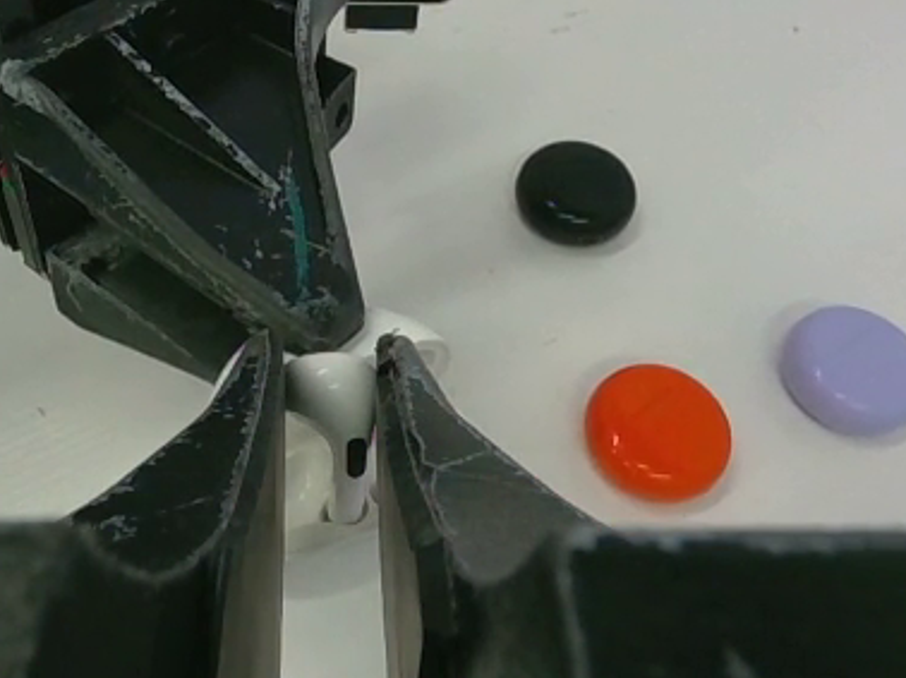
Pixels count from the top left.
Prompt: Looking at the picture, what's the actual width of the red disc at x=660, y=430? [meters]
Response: 0.047m.

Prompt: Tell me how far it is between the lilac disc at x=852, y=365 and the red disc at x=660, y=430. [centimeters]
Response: 7.9cm.

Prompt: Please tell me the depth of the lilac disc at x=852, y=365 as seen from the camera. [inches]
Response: 13.0in.

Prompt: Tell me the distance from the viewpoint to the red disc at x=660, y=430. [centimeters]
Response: 31.3cm.

